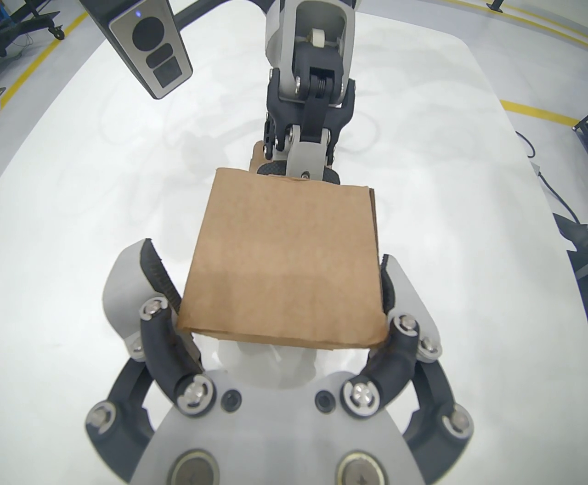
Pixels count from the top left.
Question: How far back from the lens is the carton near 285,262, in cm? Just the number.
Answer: 9.6

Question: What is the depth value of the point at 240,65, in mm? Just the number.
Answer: 279

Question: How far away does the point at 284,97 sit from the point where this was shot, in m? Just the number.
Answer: 0.114

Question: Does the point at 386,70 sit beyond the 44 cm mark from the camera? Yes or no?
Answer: No.

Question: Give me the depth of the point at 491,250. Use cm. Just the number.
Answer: 20.0

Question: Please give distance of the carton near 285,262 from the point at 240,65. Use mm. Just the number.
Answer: 311

